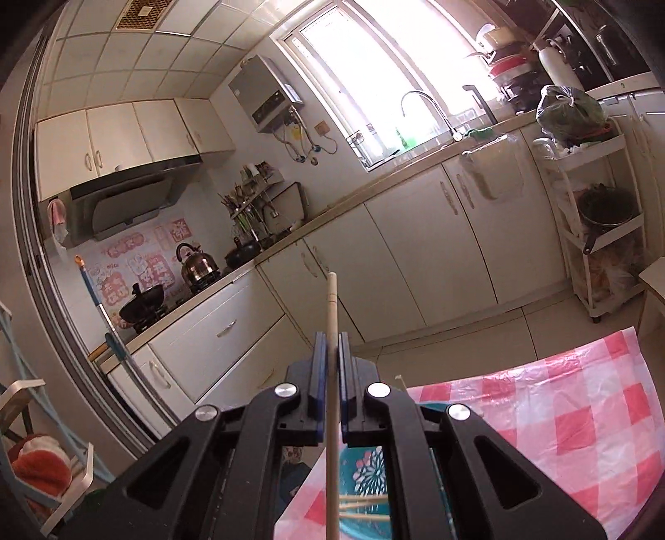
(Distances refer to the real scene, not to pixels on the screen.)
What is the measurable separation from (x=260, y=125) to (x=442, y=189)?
1.283 metres

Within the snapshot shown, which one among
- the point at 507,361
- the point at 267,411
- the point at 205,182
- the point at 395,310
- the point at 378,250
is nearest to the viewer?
the point at 267,411

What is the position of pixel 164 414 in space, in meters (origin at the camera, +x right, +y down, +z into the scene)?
(-0.472, 0.383, 0.526)

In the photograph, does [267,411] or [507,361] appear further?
[507,361]

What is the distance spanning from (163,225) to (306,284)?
1.192 meters

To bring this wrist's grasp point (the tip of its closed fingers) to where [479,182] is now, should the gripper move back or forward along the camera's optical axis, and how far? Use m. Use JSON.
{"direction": "forward", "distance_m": 0.664}

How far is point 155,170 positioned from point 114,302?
832 millimetres

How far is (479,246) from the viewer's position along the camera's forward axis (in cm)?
92.0

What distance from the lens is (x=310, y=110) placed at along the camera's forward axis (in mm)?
1449

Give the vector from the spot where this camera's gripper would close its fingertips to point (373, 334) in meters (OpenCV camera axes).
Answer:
(0.222, 0.266, 1.229)

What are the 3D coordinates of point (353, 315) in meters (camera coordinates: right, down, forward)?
(0.108, 0.200, 1.355)

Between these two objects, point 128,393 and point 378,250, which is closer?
point 128,393

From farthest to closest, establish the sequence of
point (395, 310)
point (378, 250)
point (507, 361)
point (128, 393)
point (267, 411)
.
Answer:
point (395, 310), point (378, 250), point (507, 361), point (128, 393), point (267, 411)

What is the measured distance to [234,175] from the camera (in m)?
1.866

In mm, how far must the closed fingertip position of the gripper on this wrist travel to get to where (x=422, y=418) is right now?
68

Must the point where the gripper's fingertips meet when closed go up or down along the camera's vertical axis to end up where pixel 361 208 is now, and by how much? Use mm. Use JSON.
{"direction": "up", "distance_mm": 339}

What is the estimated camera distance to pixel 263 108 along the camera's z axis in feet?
4.563

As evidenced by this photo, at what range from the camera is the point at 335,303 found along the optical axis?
152 millimetres

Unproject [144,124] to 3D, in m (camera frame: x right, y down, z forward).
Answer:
(-1.286, -1.051, 1.137)

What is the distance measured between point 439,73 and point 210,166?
1.819m

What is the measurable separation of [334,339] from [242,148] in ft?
6.784

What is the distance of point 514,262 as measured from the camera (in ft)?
2.865

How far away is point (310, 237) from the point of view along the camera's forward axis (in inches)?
49.01

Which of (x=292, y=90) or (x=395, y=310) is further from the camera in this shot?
(x=292, y=90)

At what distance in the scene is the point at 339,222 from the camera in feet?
3.760

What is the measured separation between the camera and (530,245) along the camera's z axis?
31.85 inches

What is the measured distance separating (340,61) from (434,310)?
1.704 m
